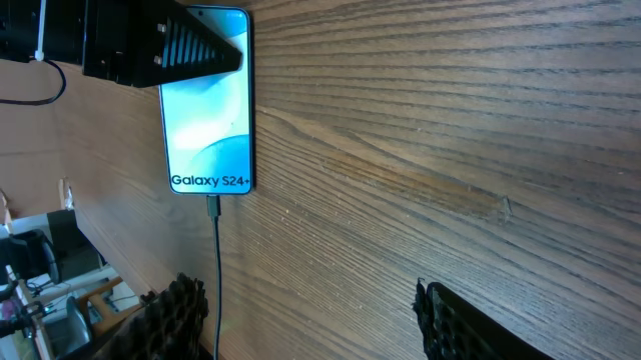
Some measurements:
side shift to align with the phone at (207,101) = 9 centimetres to the left
distance camera to the phone at (207,101) = 28 centimetres
